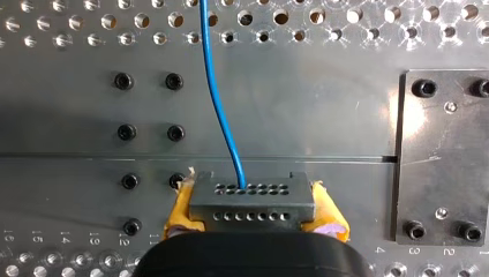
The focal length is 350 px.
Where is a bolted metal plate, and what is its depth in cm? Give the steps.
Location: (443, 181)
Edge pixels: (441, 244), (447, 71)
Apparent size = sqrt((447 - 441)**2 + (244 - 71)**2) = 173 px
Physical size ~ 9.8 cm
Distance from the camera = focal length * physical size / apparent size = 350 * 9.8 / 173 = 19.8 cm
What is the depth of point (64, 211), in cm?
22.5
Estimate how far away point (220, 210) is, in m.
0.116
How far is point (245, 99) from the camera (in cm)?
20.3
